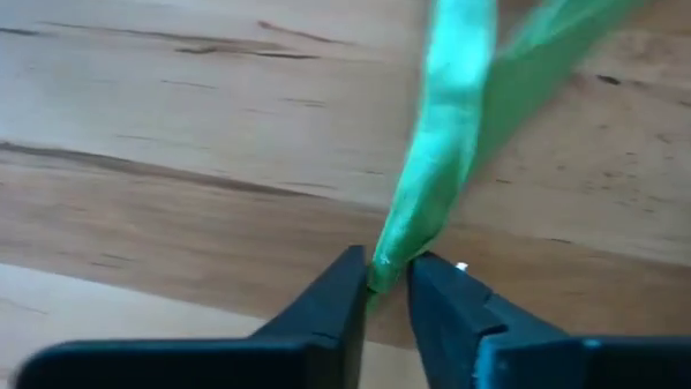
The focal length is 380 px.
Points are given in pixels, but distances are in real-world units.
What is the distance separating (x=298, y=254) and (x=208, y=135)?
0.145 feet

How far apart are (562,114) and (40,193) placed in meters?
0.158

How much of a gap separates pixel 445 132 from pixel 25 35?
12.3 centimetres

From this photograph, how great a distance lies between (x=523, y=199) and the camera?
103mm

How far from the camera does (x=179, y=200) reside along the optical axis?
11.7 centimetres

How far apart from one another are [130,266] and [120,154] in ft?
0.123

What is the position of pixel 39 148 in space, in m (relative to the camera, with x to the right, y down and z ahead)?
(-0.096, -0.014, 0.119)

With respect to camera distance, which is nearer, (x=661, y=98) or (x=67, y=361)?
(x=67, y=361)

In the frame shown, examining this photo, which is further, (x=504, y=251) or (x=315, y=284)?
(x=504, y=251)

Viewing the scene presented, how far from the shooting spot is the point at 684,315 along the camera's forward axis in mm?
104

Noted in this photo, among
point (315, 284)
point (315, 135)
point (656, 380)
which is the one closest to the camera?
point (656, 380)

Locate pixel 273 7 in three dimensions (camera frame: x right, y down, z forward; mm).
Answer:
(-19, -49, 100)

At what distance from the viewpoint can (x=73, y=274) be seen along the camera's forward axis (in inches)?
5.10

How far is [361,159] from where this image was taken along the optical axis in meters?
0.106

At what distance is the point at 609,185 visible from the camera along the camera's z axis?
0.323ft

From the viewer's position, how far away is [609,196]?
0.099 meters

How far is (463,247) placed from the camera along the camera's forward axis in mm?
109

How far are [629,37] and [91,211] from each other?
16.1 centimetres

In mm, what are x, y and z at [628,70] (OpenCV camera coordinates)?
(71, -31, 91)

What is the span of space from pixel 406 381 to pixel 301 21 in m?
0.114

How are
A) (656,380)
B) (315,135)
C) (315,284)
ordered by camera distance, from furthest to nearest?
(315,135) > (315,284) > (656,380)

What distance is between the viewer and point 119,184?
4.67 inches

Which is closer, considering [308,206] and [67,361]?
[67,361]
